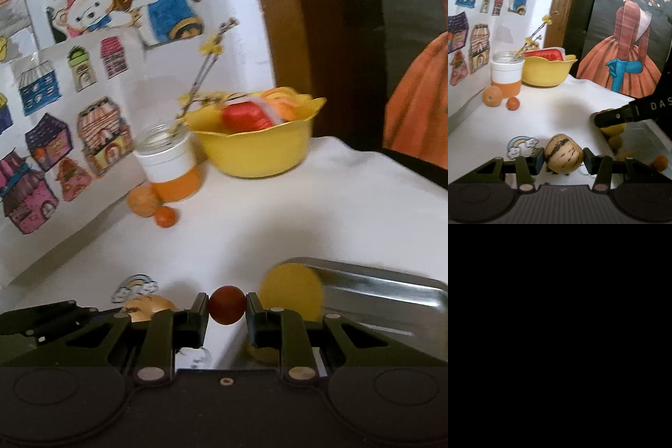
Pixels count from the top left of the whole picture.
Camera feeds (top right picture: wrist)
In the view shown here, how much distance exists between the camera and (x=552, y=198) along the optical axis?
0.159 ft

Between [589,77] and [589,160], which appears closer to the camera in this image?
[589,160]

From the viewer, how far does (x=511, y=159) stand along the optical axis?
16.5cm

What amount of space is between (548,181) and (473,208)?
127mm

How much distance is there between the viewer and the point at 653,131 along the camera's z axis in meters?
0.27

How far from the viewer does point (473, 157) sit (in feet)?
0.48

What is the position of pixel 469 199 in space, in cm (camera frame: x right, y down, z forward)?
(-4.3, 4.0, 3.8)

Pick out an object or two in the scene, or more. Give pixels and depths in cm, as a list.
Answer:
- metal tray (655,136): 26.0 cm
- white tablecloth (554,110): 29.8 cm
- large orange fruit (492,96): 24.8 cm
- yellow bowl (547,72): 33.6 cm
- white-and-orange jar (507,75): 26.4 cm

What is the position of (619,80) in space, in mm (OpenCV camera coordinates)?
(378, -211, 746)

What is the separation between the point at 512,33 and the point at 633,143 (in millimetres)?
445

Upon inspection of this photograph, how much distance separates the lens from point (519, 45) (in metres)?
0.40

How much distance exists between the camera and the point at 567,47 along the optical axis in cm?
67.3

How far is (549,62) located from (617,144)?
0.25 m

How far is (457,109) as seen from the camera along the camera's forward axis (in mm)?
173

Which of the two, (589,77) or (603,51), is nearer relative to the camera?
(603,51)

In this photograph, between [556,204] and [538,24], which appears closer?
[556,204]

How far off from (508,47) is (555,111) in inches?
9.80

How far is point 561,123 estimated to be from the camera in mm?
260
